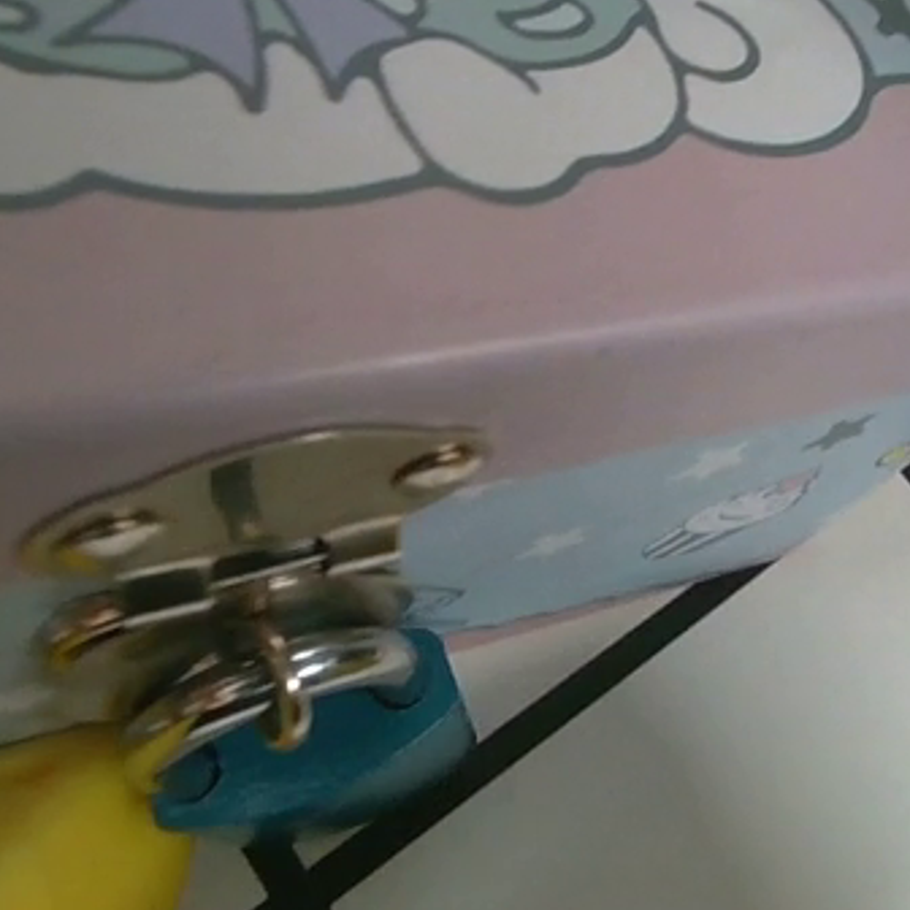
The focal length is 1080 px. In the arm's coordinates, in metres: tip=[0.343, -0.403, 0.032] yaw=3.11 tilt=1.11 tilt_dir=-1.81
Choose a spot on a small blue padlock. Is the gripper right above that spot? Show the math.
Small blue padlock: at (380, 738)
Where the gripper would land: (526, 820)
Gap right in the image ~ -0.019 m
Gap up in the image ~ 0.001 m
Image right, in the arm's axes = (cos(yaw), sin(yaw)) = (cos(3.11), sin(3.11)) = (-1.000, 0.032)
Image up, in the arm's axes = (-sin(yaw), cos(yaw)) = (-0.032, -1.000)
Move = gap right * image right + gap up * image up = -0.019 * (-1.000, 0.032) + 0.001 * (-0.032, -1.000) = (0.019, -0.002) m
Target = tip + move = (0.343, -0.403) + (0.019, -0.002) = (0.362, -0.405) m
Distance to move = sqrt(0.019**2 + (-0.002)**2) = 0.019 m
Lined up (within 0.02 m)? 0.019 < 0.02, so yes
